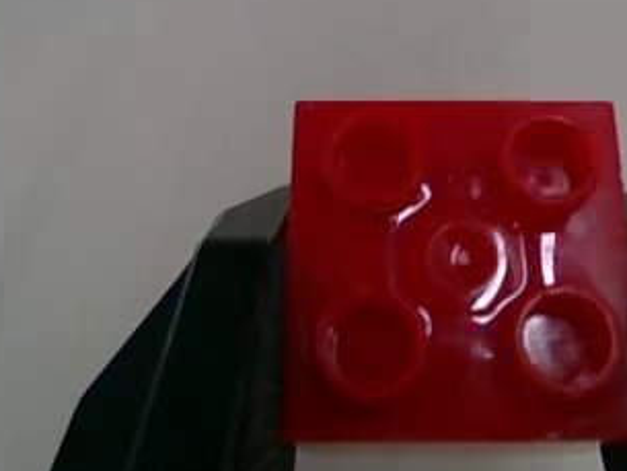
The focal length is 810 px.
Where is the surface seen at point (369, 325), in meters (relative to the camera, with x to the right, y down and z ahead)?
(0.005, 0.008, 0.074)

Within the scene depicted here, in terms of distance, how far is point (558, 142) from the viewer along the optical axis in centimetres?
7.7

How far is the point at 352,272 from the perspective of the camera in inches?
3.02

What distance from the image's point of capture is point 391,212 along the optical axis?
77 millimetres

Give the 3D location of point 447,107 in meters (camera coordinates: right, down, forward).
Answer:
(0.013, -0.012, 0.077)

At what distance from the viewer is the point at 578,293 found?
71 millimetres

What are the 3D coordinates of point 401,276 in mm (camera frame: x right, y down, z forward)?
(8, 4, 76)

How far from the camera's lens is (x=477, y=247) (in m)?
0.07

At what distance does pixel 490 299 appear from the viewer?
2.90 inches

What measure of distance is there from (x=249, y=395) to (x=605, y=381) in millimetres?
30

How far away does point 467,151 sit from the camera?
3.01 inches

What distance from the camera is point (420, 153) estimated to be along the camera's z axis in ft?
0.25

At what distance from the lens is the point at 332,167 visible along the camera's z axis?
0.08 metres
